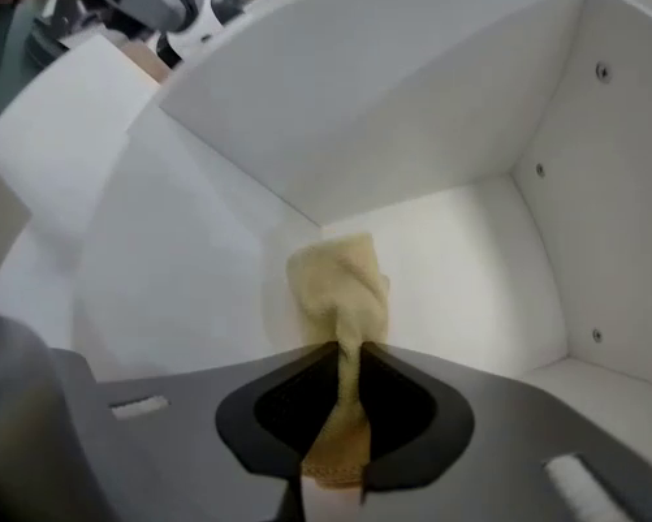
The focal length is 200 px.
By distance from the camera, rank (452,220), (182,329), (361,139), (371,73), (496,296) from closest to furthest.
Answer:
(371,73) < (182,329) < (361,139) < (496,296) < (452,220)

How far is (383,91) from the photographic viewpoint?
102 millimetres

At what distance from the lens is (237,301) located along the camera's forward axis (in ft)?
0.504

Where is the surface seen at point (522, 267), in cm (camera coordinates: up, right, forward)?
(-1.1, 23.0, 16.6)

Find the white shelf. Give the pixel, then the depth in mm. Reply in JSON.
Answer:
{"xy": [487, 247], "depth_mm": 190}

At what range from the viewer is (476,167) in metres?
0.176

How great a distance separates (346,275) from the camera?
0.120 meters

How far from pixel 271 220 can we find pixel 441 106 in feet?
0.614

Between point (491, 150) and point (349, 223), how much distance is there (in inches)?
7.92

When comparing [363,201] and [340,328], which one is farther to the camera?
[363,201]

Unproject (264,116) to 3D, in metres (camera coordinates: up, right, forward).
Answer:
(0.099, -0.046, 0.117)

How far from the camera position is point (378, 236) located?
255 millimetres

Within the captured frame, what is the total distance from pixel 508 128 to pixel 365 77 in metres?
0.151

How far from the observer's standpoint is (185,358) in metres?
0.107

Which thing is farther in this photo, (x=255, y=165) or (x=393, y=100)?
(x=255, y=165)

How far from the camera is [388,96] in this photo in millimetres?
106

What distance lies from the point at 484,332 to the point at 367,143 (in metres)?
0.238

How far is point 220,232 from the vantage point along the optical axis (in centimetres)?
14.8

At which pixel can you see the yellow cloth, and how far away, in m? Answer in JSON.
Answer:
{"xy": [340, 284], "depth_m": 0.117}
